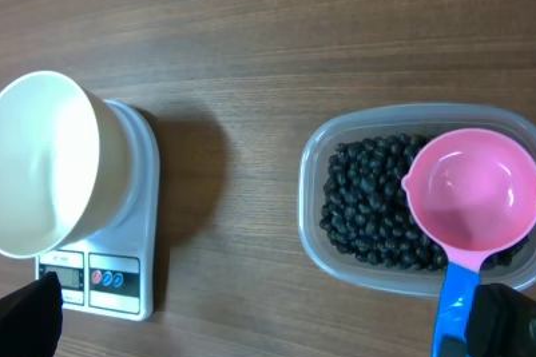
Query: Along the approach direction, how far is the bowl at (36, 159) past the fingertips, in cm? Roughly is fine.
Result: That'd be 33 cm.
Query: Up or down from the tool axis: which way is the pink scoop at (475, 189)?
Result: Go down.
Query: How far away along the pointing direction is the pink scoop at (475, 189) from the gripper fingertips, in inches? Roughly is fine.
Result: Close to 7 in.
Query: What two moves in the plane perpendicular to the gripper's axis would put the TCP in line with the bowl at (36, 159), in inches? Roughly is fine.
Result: You'd move 10 in left and 5 in down.
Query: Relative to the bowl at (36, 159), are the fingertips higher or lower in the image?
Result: In the image, the fingertips appear lower than the bowl at (36, 159).
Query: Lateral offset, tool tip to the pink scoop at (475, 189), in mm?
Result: 129 mm right.
